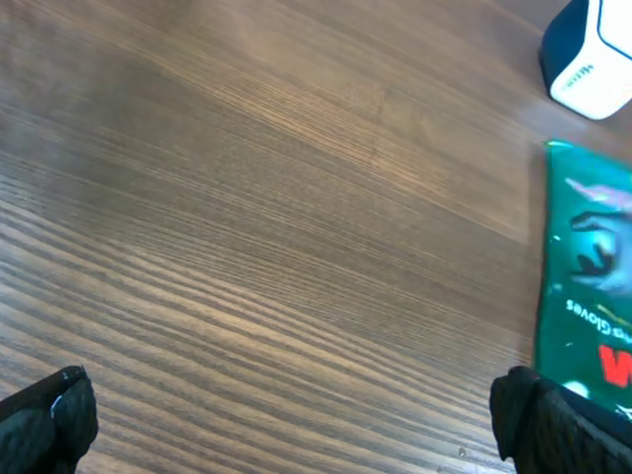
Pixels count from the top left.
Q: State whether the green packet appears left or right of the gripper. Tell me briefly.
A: Right.
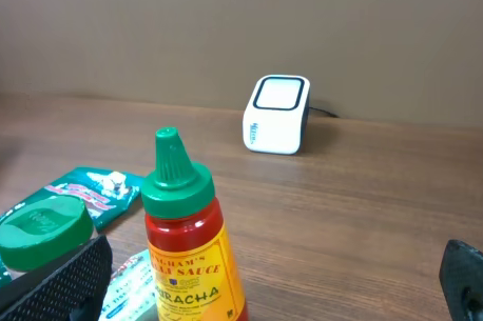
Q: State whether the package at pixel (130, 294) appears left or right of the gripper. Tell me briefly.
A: Left.
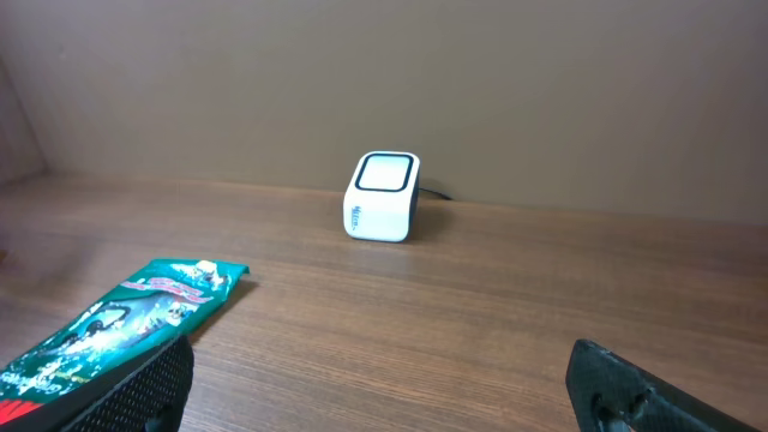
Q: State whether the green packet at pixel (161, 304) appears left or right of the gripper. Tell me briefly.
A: Left.
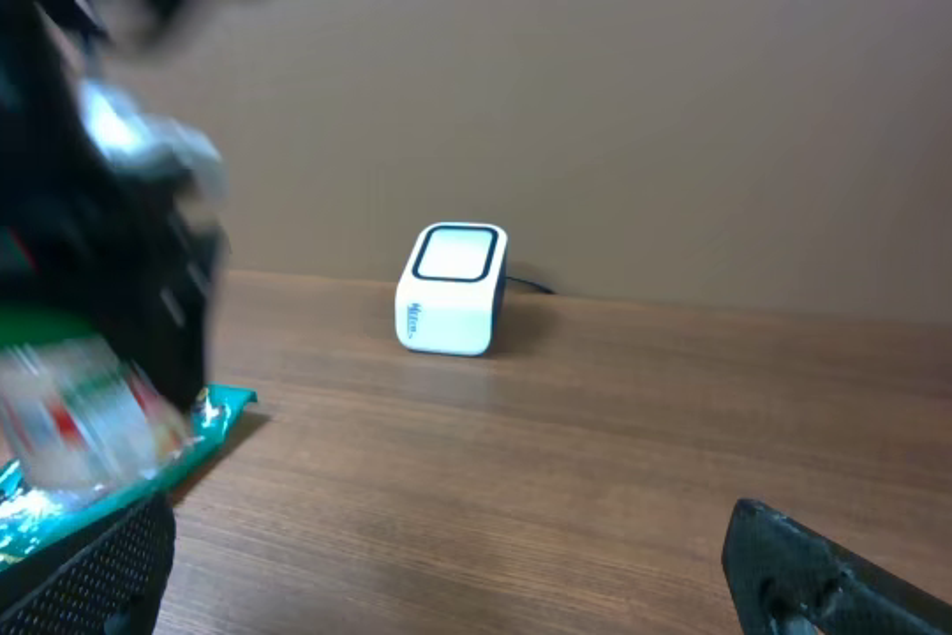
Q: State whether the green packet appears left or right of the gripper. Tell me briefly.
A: Left.
